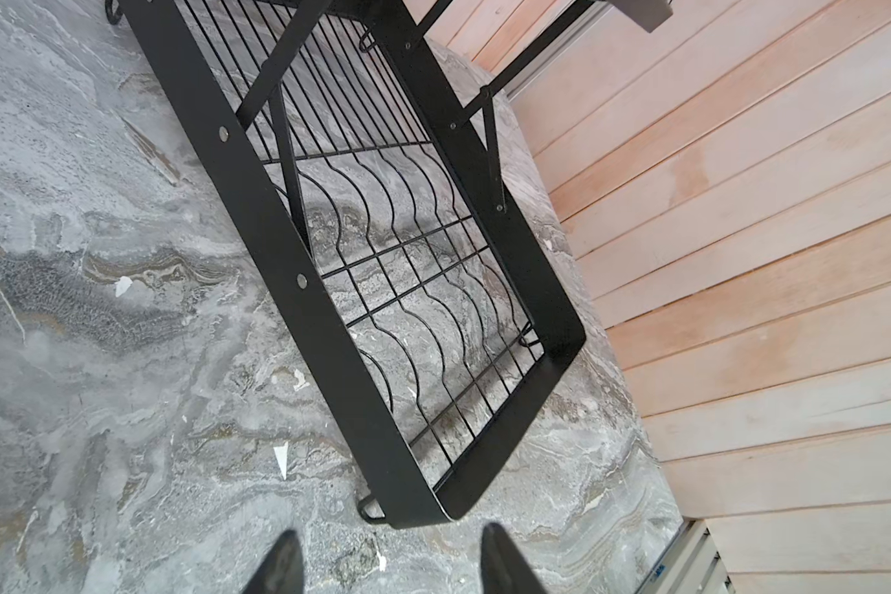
> How far ahead of the fingertips is the dish rack at (320, 318), measured along the gripper's pointing direction? Reply in plain English.
To be level with the dish rack at (320, 318), the gripper must still advance 159 millimeters.
> what's the side-to-side gap from the fingers to the dish rack at (320, 318)
Reply in plain English.
To be in line with the dish rack at (320, 318), the fingertips should slide 38 millimeters to the left.
